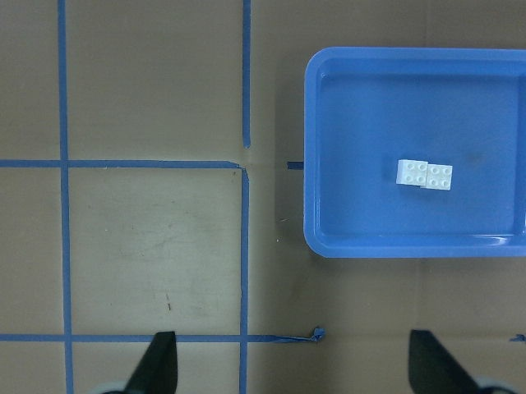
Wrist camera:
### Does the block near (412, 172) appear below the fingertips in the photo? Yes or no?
No.

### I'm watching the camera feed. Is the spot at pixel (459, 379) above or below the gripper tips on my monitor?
Below.

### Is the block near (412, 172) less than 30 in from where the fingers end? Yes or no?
Yes.

